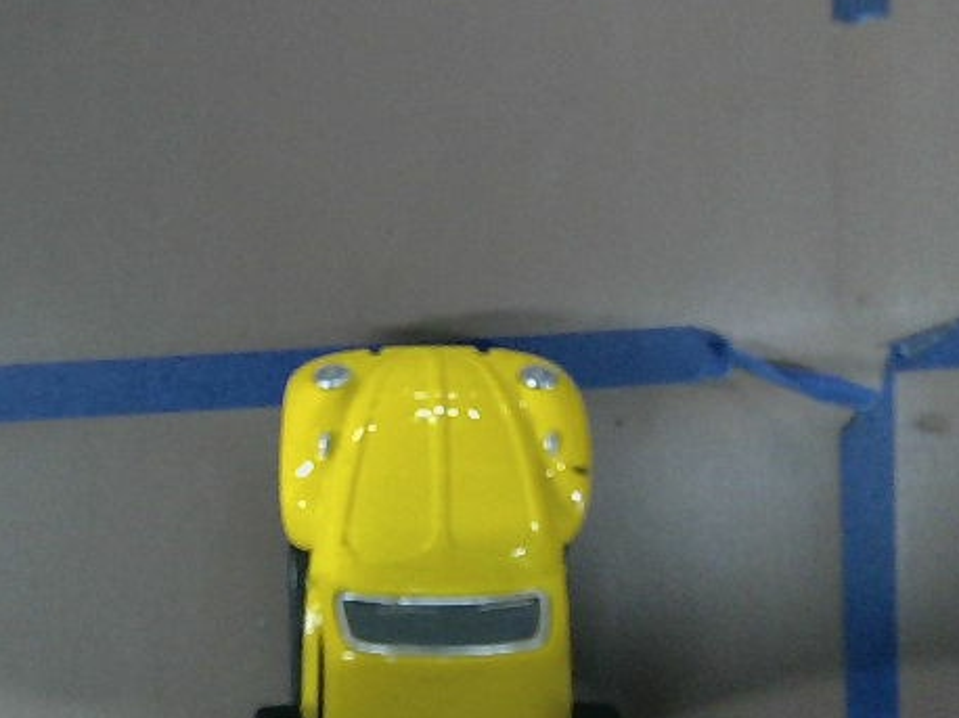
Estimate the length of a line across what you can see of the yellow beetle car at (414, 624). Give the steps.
True size ≈ 3.9 cm
Opposite edges: (300, 624), (568, 624)
Apparent size = 568 − 300 = 268 px
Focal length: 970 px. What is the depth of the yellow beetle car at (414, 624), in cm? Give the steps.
Distance from the camera = focal length × true size / apparent size = 970 × 3.9 / 268 = 14.1 cm
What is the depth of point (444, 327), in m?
0.175
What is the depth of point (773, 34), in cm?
17.2
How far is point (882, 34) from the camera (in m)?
0.172
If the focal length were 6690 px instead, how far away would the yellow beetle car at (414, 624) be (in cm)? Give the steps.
Distance from the camera = focal length × true size / apparent size = 6690 × 3.9 / 268 = 97.4 cm
